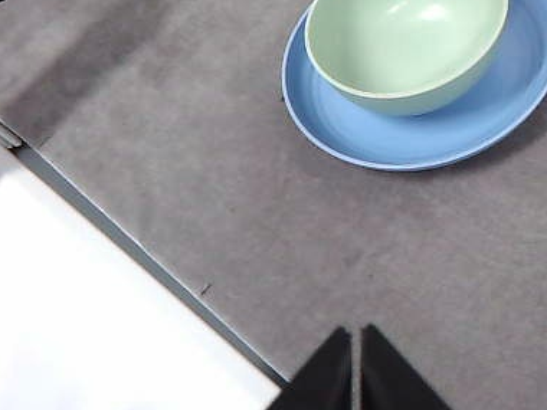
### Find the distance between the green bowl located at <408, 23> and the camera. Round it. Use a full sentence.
From where the picture was taken, the green bowl located at <408, 23> is about 47 centimetres away.

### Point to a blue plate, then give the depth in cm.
<524, 72>, 42 centimetres

